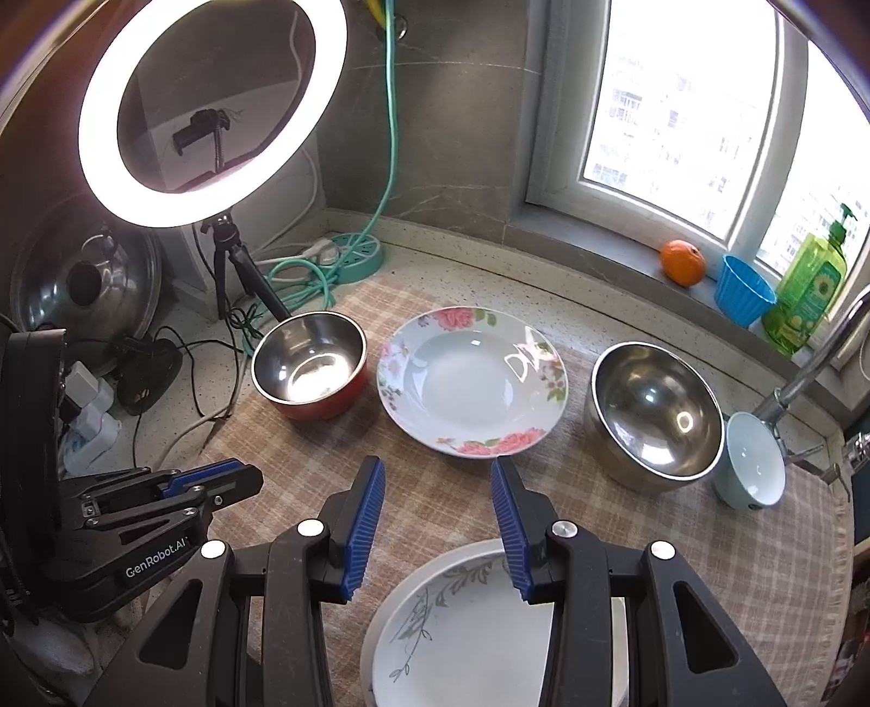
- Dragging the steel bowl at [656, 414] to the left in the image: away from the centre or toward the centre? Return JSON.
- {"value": "toward the centre"}
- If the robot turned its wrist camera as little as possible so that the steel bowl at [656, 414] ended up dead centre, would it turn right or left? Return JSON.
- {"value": "right"}
